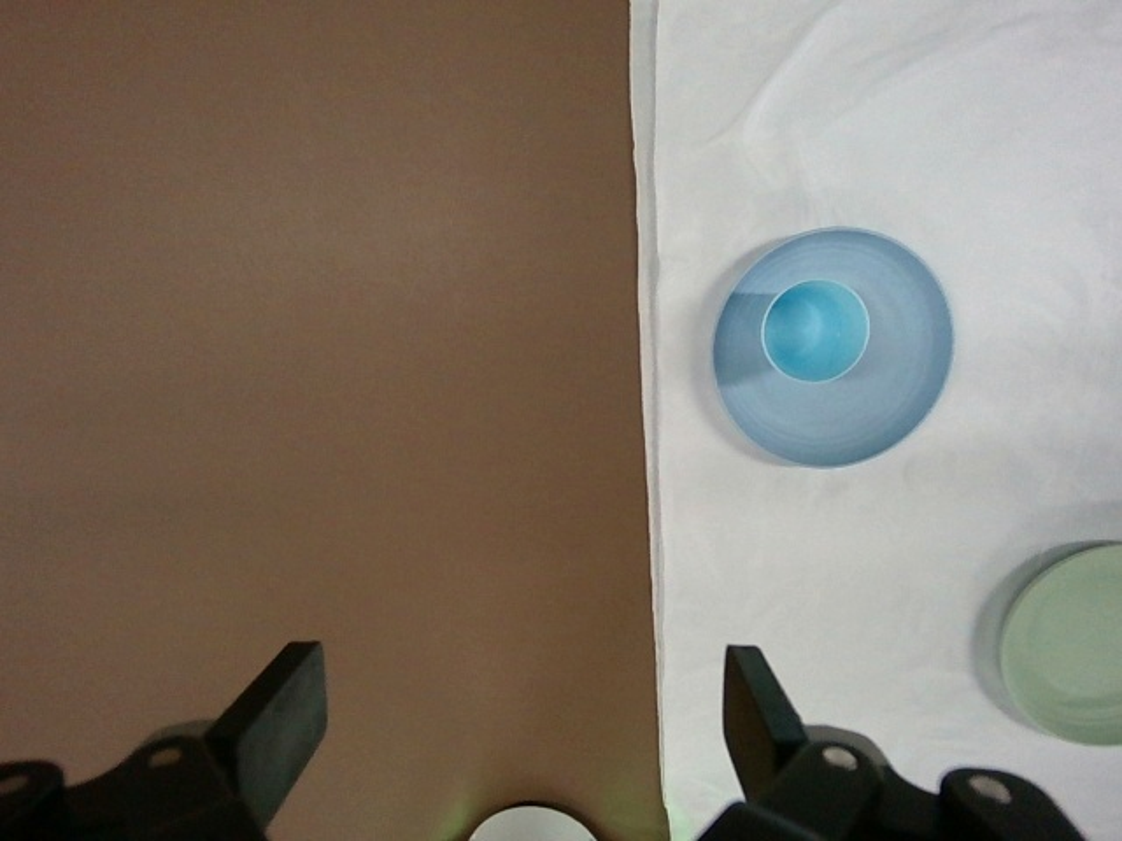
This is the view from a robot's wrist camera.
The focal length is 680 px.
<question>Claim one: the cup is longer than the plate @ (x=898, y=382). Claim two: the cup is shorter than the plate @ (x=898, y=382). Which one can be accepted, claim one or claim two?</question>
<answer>claim two</answer>
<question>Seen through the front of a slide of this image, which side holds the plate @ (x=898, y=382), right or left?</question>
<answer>right</answer>
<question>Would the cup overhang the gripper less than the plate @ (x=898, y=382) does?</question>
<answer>yes</answer>
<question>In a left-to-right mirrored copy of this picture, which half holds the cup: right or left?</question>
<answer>left</answer>
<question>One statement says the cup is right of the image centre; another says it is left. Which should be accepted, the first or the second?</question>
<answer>the first</answer>
